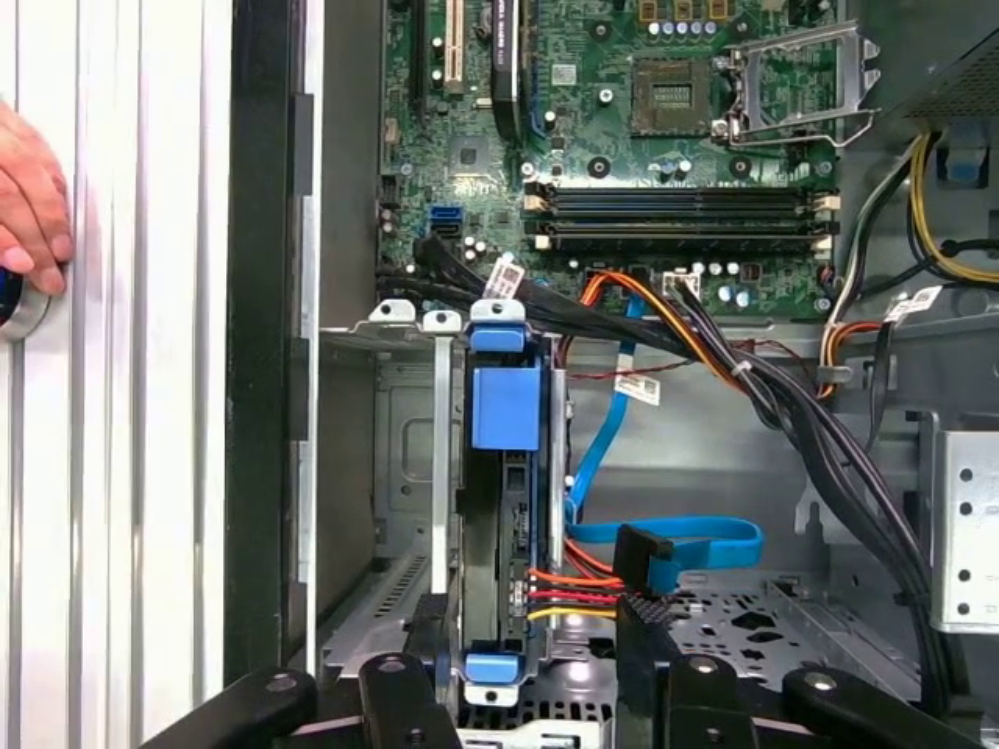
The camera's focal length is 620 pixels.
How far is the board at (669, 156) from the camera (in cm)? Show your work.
Physical size ≈ 24.3 cm
Edge pixels: (383, 150), (836, 161)
Apparent size = √((836 - 383)² + (161 - 150)²) = 453 px
Distance from the camera = focal length × physical size / apparent size = 620 × 24.3 / 453 = 33.3 cm
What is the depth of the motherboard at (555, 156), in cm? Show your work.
Physical size ≈ 24.3 cm
Edge pixels: (382, 154), (835, 160)
Apparent size = √((835 - 382)² + (160 - 154)²) = 453 px
Distance from the camera = focal length × physical size / apparent size = 620 × 24.3 / 453 = 33.3 cm
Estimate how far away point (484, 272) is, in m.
0.339
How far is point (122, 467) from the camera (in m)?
0.376
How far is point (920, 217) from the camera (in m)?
0.297
